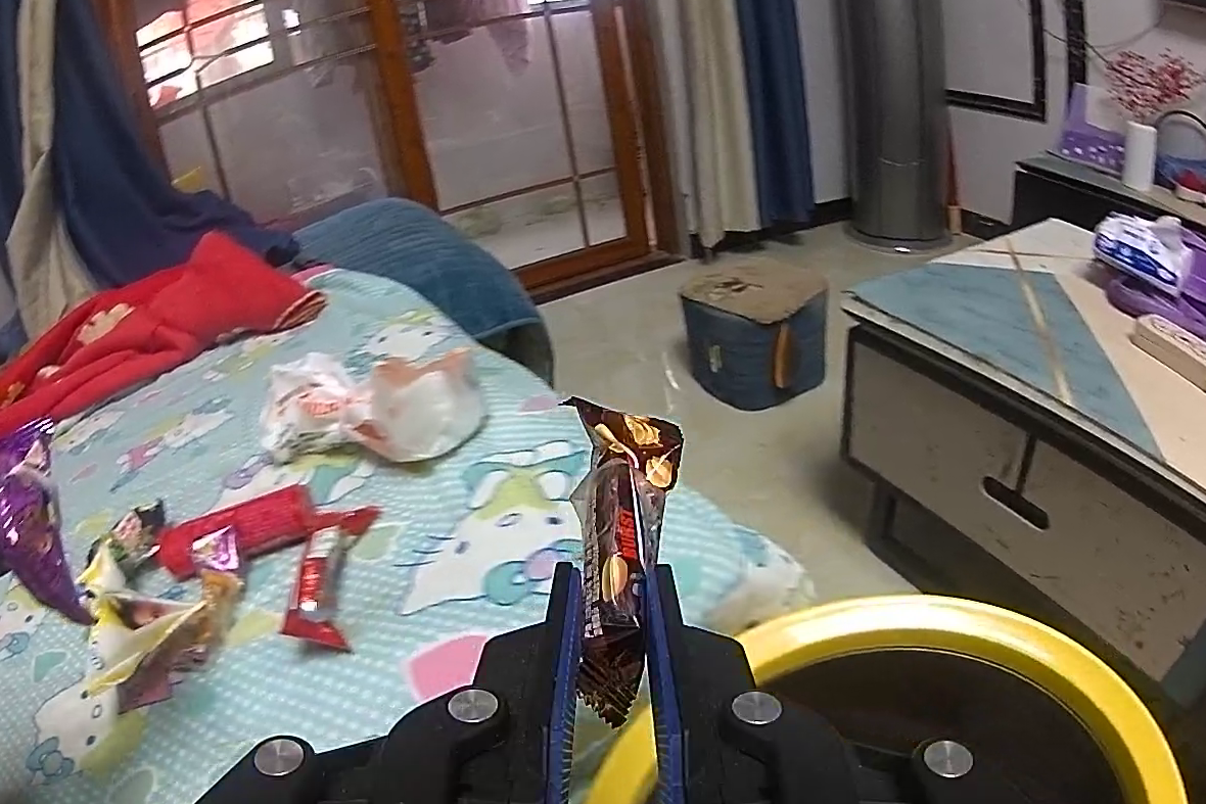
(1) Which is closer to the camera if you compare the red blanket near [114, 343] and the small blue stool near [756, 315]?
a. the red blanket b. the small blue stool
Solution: a. the red blanket
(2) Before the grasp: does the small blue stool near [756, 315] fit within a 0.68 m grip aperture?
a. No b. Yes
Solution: b. Yes
